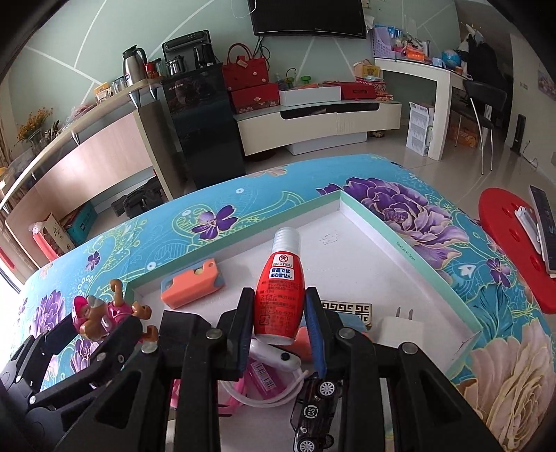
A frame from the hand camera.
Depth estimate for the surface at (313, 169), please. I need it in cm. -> The camera is 34.6 cm from the surface at (313, 169).
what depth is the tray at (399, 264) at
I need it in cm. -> It's about 19.7 cm away.
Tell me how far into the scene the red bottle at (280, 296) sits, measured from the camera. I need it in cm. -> Roughly 10.8 cm.
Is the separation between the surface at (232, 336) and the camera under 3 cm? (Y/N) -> N
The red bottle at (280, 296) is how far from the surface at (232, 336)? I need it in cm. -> Close to 3.7 cm.
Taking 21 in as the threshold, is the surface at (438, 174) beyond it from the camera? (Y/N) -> Y
